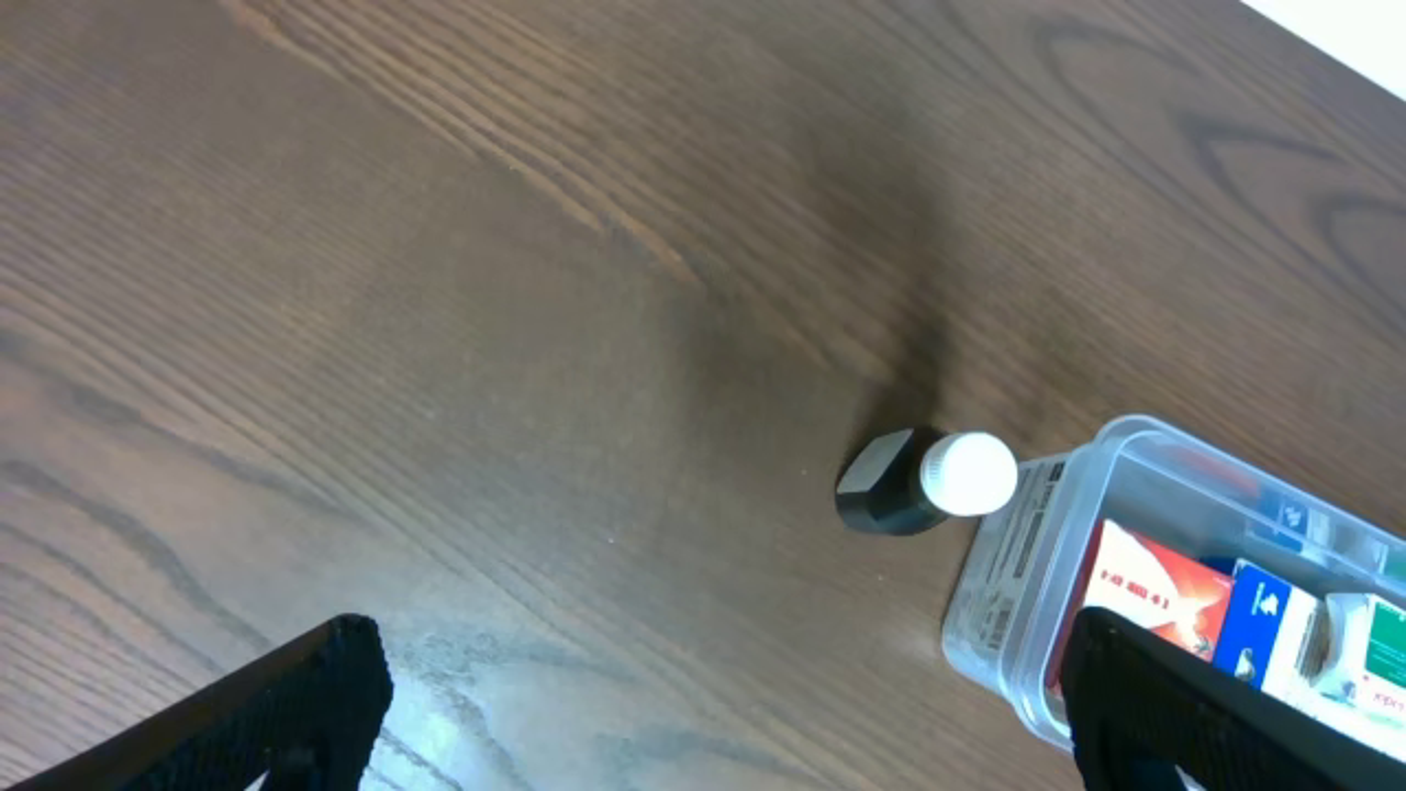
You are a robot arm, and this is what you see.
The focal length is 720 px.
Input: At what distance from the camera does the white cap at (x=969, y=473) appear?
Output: 25.6 centimeters, roughly.
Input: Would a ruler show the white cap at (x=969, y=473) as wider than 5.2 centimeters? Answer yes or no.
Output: no
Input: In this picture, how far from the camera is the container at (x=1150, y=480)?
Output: Looks like 31.9 centimeters.
